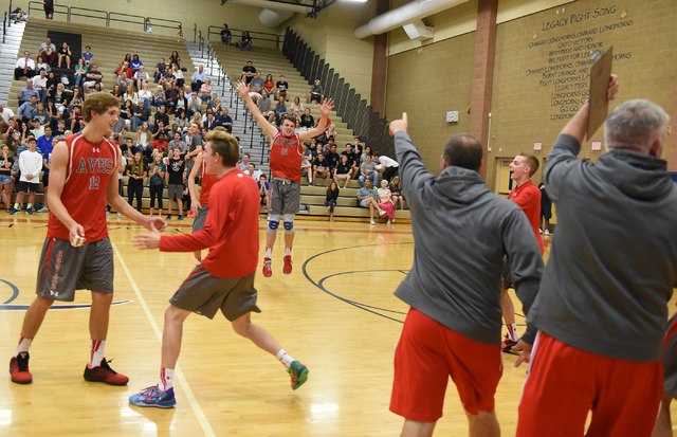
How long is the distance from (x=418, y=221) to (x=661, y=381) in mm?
1071

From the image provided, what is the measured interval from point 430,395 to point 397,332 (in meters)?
3.19

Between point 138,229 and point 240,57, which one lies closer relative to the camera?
point 138,229

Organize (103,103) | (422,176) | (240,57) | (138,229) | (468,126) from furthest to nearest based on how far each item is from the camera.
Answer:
(240,57), (468,126), (138,229), (103,103), (422,176)

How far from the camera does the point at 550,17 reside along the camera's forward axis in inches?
638

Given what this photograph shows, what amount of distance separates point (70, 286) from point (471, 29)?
17.9 meters

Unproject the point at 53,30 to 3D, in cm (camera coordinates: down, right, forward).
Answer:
(-744, -1127, 2258)

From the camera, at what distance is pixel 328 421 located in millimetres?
3461

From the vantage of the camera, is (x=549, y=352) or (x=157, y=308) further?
(x=157, y=308)

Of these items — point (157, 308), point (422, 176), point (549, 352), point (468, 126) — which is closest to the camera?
point (549, 352)

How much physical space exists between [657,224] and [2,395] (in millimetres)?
3646

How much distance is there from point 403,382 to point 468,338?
1.09 feet

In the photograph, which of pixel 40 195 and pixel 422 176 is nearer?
pixel 422 176

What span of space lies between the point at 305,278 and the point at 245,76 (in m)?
16.0

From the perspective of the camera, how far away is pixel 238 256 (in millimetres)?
3451

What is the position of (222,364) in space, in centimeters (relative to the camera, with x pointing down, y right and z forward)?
(110, -87, 431)

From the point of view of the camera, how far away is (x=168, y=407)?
3.47m

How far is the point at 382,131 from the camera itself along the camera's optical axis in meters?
21.0

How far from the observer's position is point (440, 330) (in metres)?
2.32

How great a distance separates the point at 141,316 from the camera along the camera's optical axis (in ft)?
17.9

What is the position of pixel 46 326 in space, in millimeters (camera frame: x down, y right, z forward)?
(936, -2539, 4957)

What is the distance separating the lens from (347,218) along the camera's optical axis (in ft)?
56.9

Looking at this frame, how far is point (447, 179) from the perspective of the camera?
237 cm
